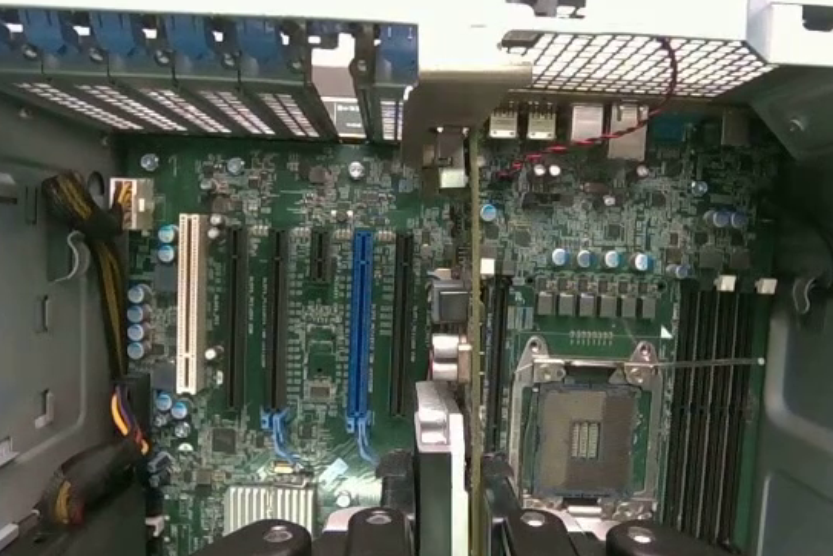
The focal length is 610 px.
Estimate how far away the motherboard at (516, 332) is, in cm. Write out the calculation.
Real size ≈ 30.9 cm
Endpoints: (127, 351), (754, 321)
Size in the image = √((754 - 127)² + (351 - 321)²) = 628 px
Depth = focal length · real size / size in the image = 610 · 30.9 / 628 = 30.0 cm
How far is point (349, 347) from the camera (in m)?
0.299
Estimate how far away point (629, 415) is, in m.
0.304
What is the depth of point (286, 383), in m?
0.299
